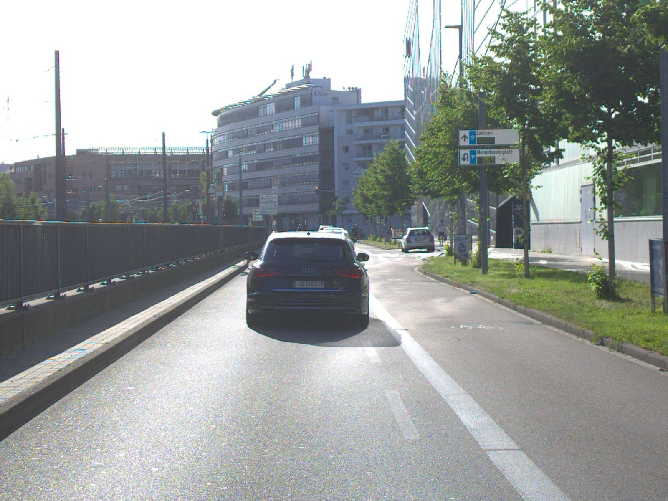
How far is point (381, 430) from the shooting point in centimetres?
1078

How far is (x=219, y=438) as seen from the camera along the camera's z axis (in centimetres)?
1024

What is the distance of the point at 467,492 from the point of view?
835cm

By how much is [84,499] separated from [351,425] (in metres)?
3.28

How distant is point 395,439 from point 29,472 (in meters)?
2.85

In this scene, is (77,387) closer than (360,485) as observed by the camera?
No

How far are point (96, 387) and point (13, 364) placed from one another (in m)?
1.13

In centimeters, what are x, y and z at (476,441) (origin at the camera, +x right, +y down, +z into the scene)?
(102, 136, 1030)

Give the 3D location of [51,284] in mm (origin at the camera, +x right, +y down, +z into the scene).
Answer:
(-3488, 413, 17613)

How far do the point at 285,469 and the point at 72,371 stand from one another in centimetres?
490

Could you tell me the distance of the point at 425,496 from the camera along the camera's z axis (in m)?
8.19

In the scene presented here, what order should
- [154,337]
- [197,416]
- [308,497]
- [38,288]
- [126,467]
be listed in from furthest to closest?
[154,337], [38,288], [197,416], [126,467], [308,497]

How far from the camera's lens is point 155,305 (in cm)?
2452

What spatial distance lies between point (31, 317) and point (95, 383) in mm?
2091

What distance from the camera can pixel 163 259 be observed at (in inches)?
1184

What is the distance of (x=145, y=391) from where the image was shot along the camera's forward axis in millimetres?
13249

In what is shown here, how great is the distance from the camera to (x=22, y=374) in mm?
13186

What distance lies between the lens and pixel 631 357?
17.2 m

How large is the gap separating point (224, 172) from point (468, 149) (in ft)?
37.2

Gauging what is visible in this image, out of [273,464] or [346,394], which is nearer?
[273,464]

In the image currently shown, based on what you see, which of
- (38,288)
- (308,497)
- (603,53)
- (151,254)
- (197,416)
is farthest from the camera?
(151,254)

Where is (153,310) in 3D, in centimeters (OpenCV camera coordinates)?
(-294, 97, 2329)

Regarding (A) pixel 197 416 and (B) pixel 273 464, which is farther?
(A) pixel 197 416
